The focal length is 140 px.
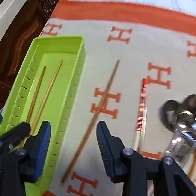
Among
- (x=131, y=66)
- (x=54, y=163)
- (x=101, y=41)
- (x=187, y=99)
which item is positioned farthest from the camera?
(x=101, y=41)

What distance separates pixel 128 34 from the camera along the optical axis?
0.274 meters

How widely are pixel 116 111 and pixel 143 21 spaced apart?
0.707ft

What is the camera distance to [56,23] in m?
0.316

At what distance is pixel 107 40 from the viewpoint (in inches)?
10.94

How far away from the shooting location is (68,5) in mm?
329

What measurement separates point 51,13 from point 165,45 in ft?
1.471

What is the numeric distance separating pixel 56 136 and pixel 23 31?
1.186ft

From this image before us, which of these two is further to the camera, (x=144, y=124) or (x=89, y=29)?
(x=89, y=29)

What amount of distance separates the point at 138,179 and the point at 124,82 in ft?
0.649

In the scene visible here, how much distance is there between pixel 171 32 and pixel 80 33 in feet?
0.691

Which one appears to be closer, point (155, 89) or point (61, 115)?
point (61, 115)

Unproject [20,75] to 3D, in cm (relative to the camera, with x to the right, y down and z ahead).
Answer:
(-14.8, -4.2, 24.0)

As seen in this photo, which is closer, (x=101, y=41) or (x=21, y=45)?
(x=101, y=41)

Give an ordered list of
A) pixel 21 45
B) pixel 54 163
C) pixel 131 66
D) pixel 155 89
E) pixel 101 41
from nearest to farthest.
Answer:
1. pixel 54 163
2. pixel 155 89
3. pixel 131 66
4. pixel 101 41
5. pixel 21 45

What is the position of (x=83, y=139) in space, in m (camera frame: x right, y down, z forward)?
(-0.023, 0.068, 0.227)

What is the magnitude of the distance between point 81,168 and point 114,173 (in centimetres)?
16.0

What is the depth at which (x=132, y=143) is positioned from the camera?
0.212 metres

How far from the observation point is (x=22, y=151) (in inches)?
2.81

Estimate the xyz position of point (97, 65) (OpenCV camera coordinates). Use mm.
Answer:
(-1, -62, 265)

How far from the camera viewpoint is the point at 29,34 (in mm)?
398

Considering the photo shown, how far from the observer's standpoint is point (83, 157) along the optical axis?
0.216m

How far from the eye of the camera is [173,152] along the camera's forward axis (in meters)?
0.190
